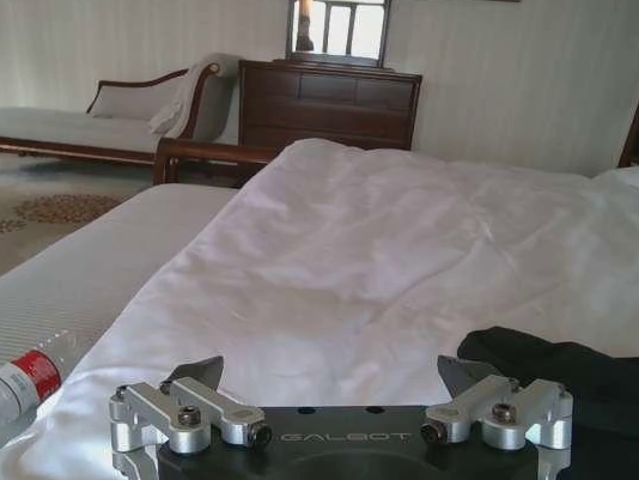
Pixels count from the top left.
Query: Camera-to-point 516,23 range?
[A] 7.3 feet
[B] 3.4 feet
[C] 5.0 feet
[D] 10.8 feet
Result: D
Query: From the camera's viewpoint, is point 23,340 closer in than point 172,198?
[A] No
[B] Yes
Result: B
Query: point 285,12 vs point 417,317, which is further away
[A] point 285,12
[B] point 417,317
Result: A
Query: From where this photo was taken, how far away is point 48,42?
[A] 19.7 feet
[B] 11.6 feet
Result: B
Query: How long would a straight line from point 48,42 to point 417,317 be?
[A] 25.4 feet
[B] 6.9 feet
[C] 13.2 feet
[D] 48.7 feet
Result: C
